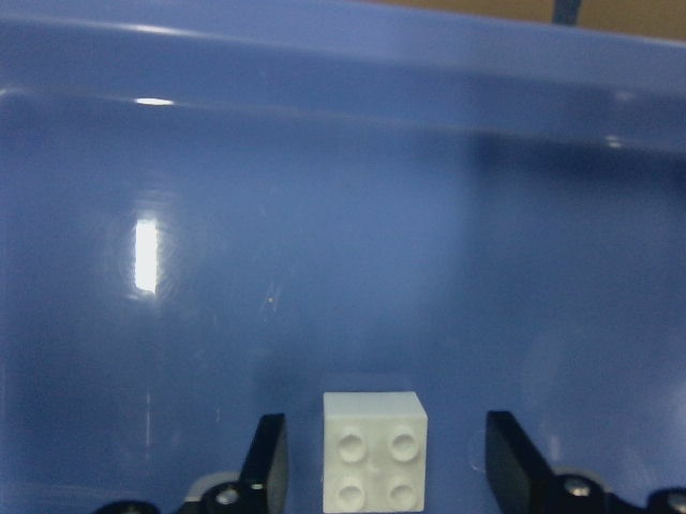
Could you tell me how far apart the spot at pixel x=550, y=332 and the spot at pixel x=140, y=366 really are (millimetres)? Digits only. 145
Could you tell me how far apart the spot at pixel x=667, y=372 and the spot at pixel x=638, y=464 really are (millimetres)? Digits only. 37
Could you tell me how far apart the spot at pixel x=432, y=25 and the spot at pixel x=554, y=90 really are (millimetres)? Digits only. 46
Distance of the spot at pixel x=140, y=366 from the lens (millimetres)? Digits only. 171
